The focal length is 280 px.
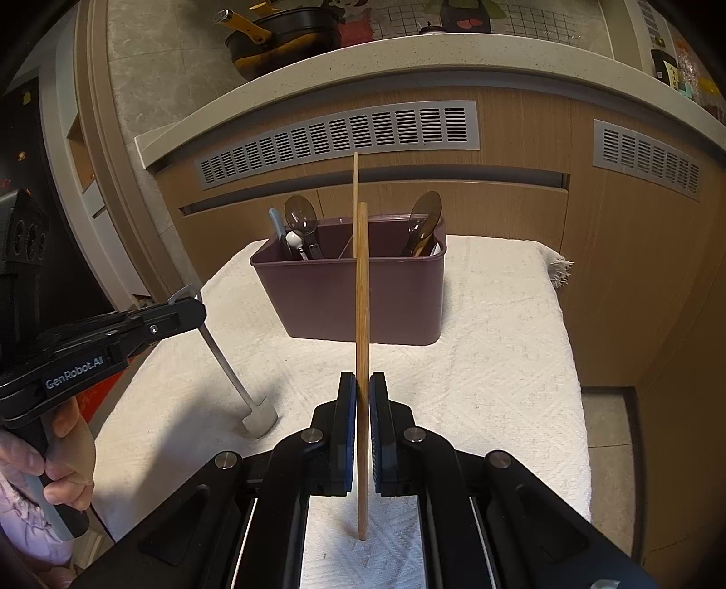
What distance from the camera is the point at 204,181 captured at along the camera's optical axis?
1.596 ft

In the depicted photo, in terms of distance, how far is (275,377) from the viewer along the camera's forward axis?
0.262 m

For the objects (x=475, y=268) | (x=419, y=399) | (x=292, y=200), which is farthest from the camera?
(x=475, y=268)

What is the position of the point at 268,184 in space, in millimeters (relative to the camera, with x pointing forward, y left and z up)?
(464, 175, 229)

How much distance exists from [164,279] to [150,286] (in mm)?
73

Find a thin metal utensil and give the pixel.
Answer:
(227, 363)

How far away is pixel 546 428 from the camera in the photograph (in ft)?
0.536

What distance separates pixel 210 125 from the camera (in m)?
0.372

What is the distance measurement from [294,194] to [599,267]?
548 millimetres

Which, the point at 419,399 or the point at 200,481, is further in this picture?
the point at 419,399

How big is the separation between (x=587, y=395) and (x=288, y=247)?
31.67 inches

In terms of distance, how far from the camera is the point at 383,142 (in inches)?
13.88

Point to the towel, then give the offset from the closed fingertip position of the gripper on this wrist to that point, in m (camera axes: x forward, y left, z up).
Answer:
(499, 363), offset (0.092, -0.119, -0.013)

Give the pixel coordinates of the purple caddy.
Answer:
(350, 295)

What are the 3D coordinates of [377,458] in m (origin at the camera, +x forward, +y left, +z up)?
(0.073, -0.004, -0.044)

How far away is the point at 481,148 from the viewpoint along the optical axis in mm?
313

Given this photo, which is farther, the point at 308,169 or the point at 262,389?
the point at 308,169

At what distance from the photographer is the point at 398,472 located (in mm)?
67

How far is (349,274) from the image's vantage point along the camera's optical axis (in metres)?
0.220

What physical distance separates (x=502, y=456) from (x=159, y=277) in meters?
0.785
